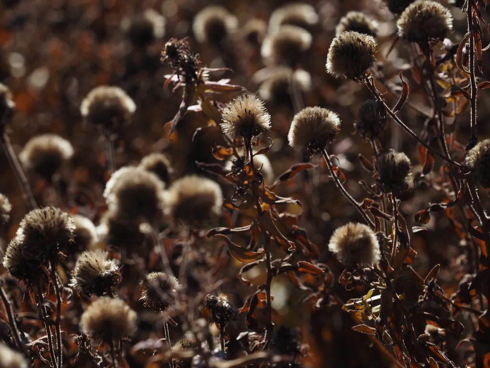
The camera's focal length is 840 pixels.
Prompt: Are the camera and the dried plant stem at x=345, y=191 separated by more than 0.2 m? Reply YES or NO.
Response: YES.

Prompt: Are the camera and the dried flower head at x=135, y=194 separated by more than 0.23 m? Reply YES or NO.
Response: YES.

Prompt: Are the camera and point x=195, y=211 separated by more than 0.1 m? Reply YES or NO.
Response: YES.

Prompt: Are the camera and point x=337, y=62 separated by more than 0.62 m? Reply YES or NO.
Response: NO.

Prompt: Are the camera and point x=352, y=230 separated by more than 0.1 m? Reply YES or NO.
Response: YES.

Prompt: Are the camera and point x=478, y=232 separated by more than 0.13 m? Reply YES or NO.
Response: YES.

